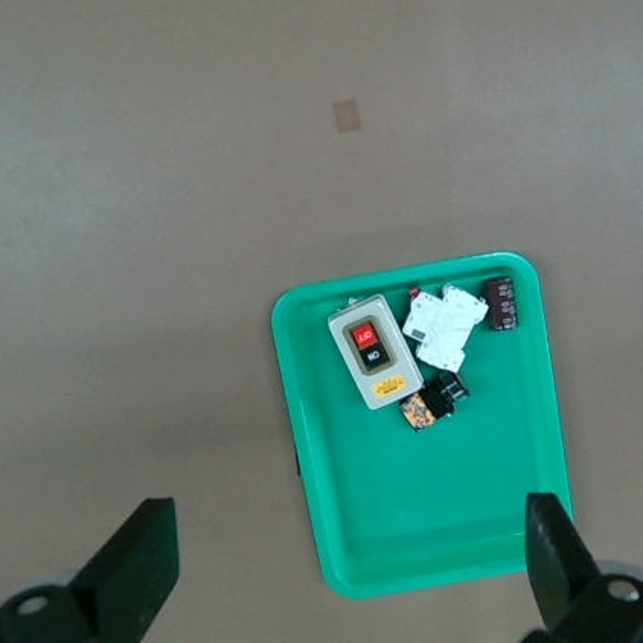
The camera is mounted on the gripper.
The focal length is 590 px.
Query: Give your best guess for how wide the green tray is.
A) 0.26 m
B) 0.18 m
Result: A
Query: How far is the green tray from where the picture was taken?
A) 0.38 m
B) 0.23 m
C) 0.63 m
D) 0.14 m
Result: C
